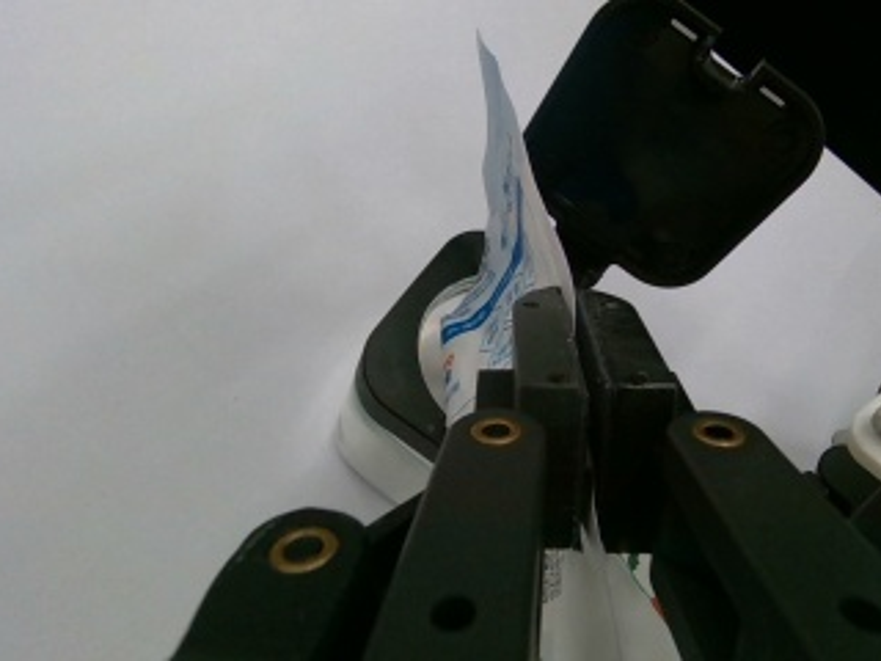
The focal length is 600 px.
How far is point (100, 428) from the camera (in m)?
0.21
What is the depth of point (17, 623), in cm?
17.6
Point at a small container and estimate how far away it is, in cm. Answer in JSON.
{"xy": [400, 373], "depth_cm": 16.6}
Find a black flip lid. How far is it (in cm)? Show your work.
Position in the image: (675, 136)
Edge pixels: (559, 72), (753, 227)
Size in pixels = √((753 − 559)² + (227 − 72)²) = 248 px
Physical size ≈ 7.2 cm
Distance = focal length × physical size ÷ size in pixels = 600 × 7.2 ÷ 248 = 17.4 cm
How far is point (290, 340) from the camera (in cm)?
24.3
